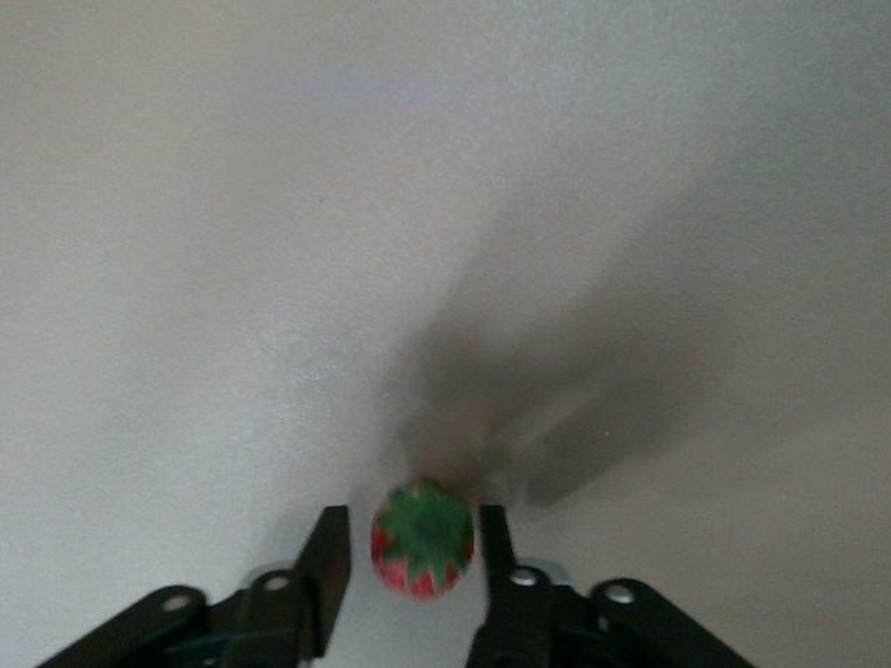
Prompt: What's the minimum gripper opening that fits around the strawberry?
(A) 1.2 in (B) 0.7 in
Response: A

